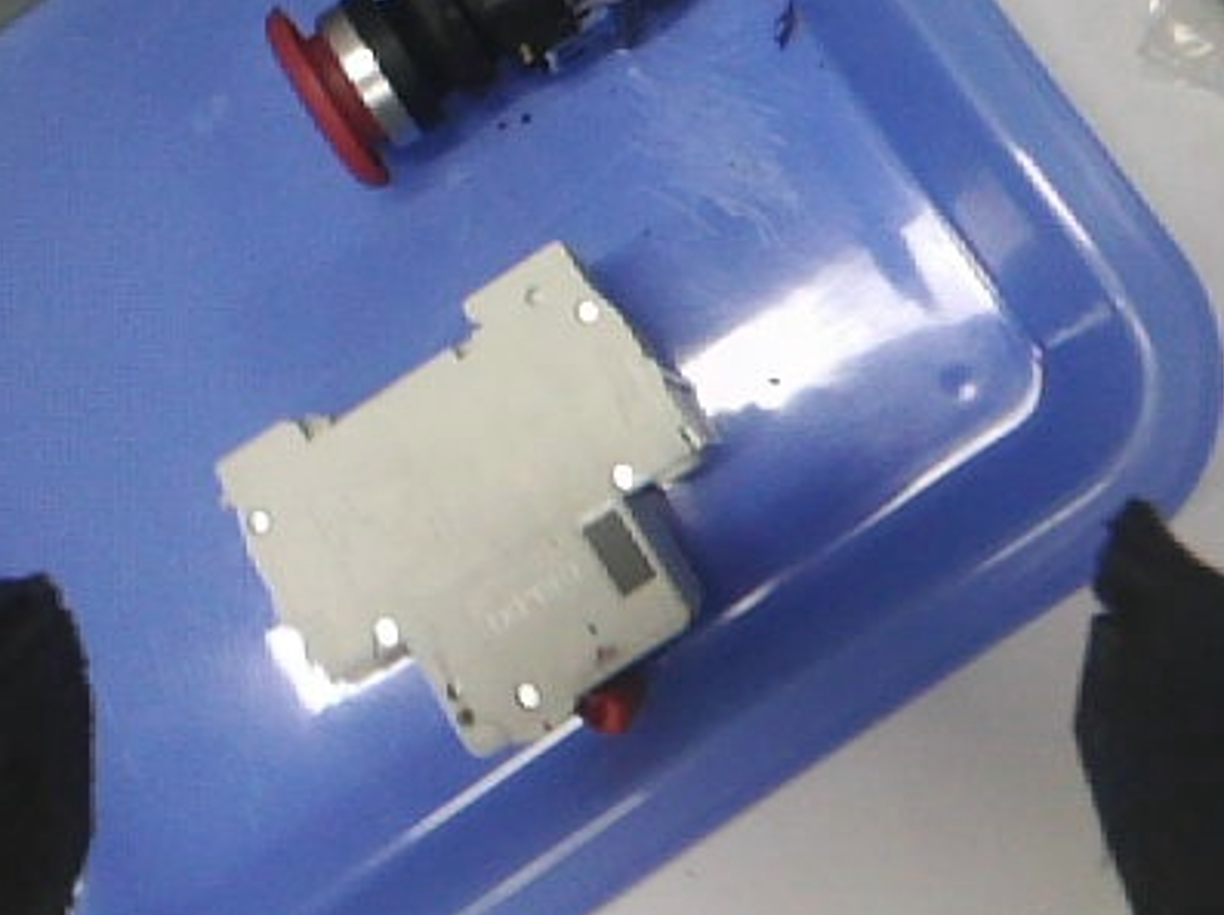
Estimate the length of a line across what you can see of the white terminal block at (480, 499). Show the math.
Physical size ≈ 6.1 cm
Edges: (400, 377), (602, 683)
Size in pixels = √((602 − 400)² + (683 − 377)²) = 367 px
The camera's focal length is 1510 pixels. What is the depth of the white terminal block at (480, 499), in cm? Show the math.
Depth = focal length × physical size ÷ size in pixels = 1510 × 6.1 ÷ 367 = 25.1 cm
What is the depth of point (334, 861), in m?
0.286
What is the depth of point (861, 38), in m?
0.276
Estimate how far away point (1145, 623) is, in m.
0.096
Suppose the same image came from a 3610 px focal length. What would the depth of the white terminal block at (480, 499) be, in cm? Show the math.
Depth = focal length × physical size ÷ size in pixels = 3610 × 6.1 ÷ 367 = 60.0 cm
